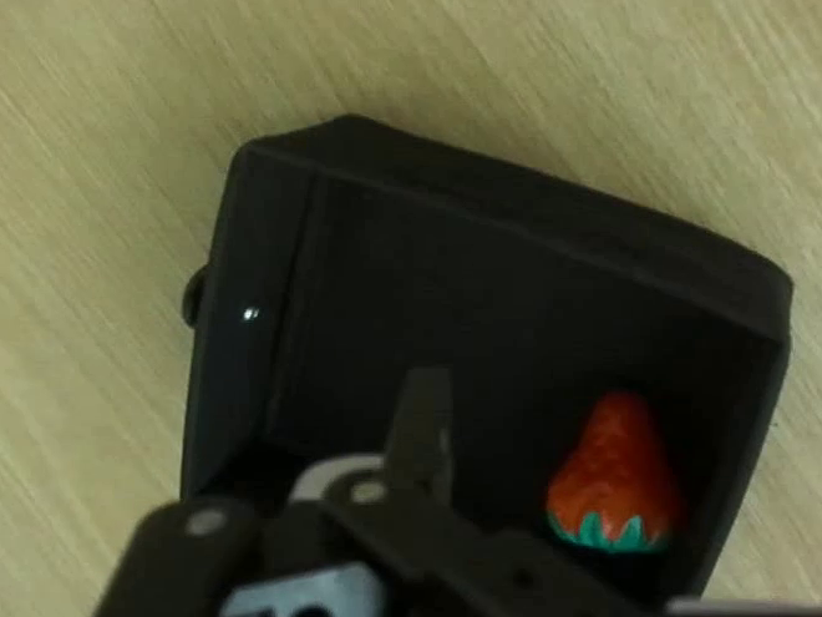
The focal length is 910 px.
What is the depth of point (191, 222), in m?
0.353
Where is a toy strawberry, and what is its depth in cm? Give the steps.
Pixel: (614, 473)
Edge pixels: (587, 549), (659, 427)
Span in the image = √((659 − 587)² + (549 − 427)²) = 142 px
True span ≈ 5.0 cm
Distance from the camera = focal length × true span ÷ span in the image = 910 × 5.0 ÷ 142 = 32.0 cm
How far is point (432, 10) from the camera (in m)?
0.305
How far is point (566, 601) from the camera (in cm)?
8.8
